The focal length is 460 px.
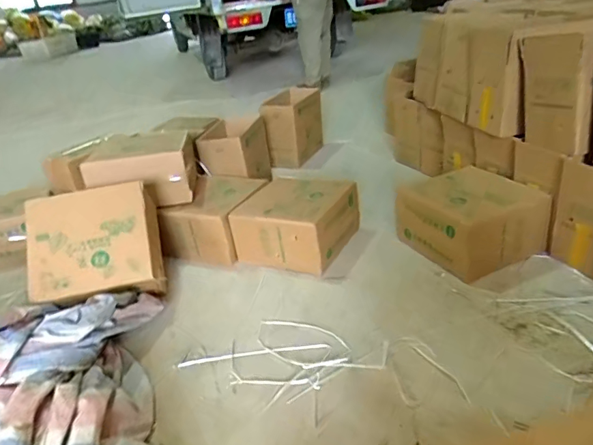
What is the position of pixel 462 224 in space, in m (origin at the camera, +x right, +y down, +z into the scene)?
(0.523, 0.007, 1.466)

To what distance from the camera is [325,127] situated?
2769mm

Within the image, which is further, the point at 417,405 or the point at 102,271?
the point at 102,271

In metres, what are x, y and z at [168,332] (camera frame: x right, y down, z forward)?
(-0.401, 0.343, 1.453)

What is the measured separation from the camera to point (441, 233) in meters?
1.483

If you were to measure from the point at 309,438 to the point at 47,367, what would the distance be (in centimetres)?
64.0

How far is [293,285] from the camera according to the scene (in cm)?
156.9

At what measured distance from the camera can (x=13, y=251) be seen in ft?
6.252

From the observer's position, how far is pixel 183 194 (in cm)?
175.2

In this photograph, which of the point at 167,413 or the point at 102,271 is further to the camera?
the point at 102,271

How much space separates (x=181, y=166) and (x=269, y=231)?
42.9 cm

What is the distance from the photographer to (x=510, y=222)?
1.478m

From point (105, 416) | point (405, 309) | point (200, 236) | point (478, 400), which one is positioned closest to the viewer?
point (105, 416)

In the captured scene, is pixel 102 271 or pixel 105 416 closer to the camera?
pixel 105 416

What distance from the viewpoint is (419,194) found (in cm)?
151.1

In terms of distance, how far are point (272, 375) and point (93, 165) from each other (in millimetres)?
1007

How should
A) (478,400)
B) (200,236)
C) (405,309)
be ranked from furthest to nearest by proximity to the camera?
(200,236) → (405,309) → (478,400)

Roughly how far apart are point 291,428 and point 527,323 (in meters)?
0.706

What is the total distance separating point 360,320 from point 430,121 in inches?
43.62

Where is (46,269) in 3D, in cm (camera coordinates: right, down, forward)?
(-73.2, 13.9, 136.2)

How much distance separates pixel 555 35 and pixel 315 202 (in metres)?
0.865

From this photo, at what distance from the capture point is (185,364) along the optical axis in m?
1.258

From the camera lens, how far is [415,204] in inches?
59.97
